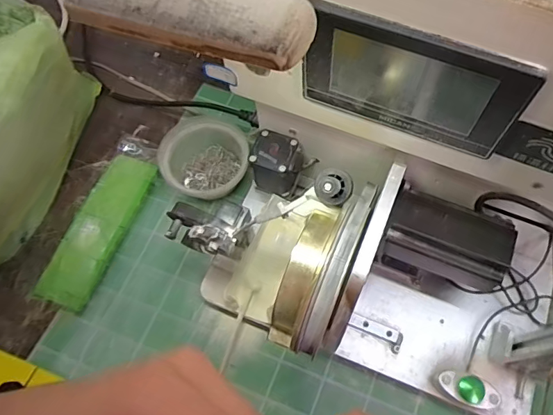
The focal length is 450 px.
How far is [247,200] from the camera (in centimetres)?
52.6

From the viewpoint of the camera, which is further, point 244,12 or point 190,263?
point 190,263

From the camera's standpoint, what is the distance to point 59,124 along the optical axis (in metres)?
0.541

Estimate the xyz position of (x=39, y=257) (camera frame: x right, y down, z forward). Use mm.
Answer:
(-256, 54, 515)

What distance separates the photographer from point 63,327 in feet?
1.615

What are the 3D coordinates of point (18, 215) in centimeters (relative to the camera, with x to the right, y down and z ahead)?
(-28.0, 0.9, 51.8)

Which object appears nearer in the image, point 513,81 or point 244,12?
point 244,12

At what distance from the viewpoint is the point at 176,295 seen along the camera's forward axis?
0.504m

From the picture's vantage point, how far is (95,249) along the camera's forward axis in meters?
0.517

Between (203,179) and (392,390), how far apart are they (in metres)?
0.312

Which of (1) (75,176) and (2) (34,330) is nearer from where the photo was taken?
(2) (34,330)

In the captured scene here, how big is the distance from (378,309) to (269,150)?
0.198m

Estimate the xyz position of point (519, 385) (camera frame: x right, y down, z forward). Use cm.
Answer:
(23.8, 17.4, 42.4)

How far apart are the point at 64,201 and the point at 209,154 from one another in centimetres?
17.5

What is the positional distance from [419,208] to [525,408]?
224 mm

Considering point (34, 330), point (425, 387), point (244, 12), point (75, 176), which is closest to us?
point (244, 12)

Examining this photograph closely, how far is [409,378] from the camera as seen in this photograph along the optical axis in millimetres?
435

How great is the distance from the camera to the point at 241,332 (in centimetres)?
47.6

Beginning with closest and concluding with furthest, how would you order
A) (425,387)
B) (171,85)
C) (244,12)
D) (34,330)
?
(244,12), (425,387), (34,330), (171,85)

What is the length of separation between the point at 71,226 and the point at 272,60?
44.8 cm

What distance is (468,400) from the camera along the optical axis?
1.313 feet

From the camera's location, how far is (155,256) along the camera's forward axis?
1.720 ft

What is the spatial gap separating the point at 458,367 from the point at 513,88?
11.93 inches
